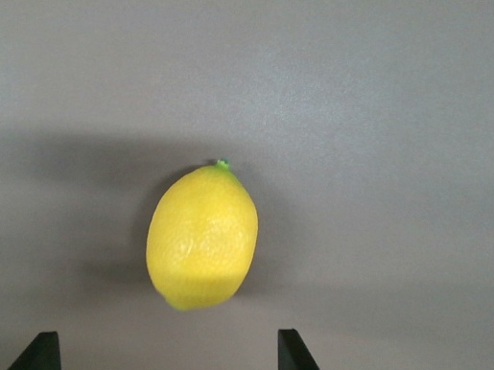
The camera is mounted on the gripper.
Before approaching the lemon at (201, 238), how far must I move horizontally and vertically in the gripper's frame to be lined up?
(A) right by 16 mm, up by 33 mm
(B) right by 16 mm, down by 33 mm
(A)

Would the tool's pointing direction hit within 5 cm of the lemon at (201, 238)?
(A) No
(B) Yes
(B)

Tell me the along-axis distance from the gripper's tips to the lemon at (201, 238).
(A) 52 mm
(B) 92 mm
(A)

